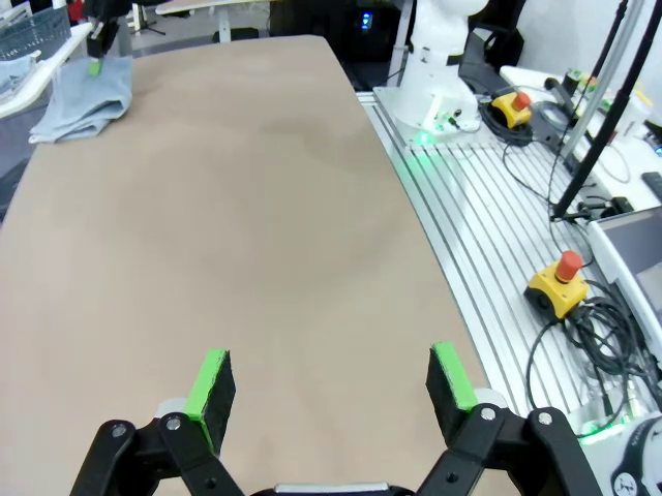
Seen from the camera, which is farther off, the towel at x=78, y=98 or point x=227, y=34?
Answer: point x=227, y=34
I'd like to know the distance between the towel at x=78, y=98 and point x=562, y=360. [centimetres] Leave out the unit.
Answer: 93.8
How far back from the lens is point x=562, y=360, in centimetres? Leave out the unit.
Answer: 49.3
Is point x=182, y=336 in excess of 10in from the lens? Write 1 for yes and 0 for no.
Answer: 1
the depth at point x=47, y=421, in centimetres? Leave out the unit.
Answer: 27.1
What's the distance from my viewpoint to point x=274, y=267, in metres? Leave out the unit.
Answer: 0.399
